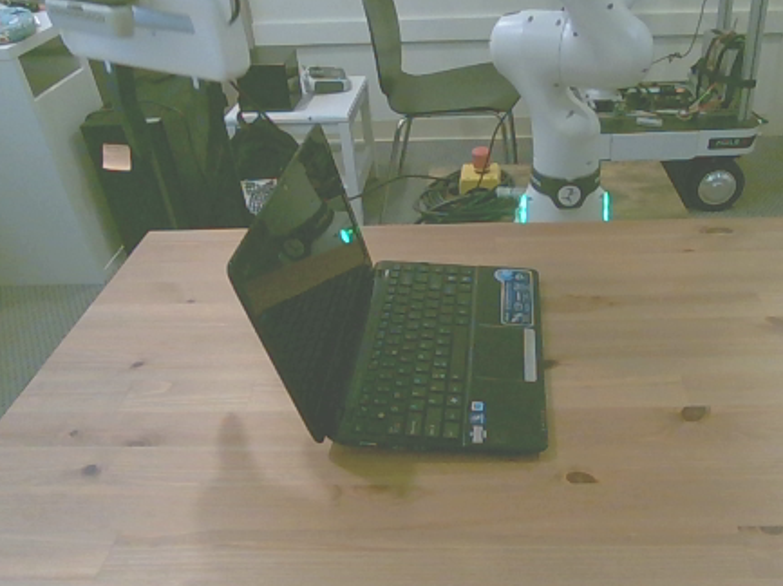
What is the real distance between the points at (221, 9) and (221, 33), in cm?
1.9
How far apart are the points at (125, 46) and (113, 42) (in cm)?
1.6
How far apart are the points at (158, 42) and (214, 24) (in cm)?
7.0
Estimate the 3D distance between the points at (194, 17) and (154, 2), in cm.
4.6
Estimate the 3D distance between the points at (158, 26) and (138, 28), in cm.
2.5
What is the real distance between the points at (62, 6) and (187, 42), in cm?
14.8
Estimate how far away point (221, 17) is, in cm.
60.2
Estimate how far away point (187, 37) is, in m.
0.614
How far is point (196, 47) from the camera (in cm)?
61.5
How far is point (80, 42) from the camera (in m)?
0.674
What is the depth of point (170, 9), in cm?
61.1
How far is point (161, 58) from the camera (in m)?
0.639
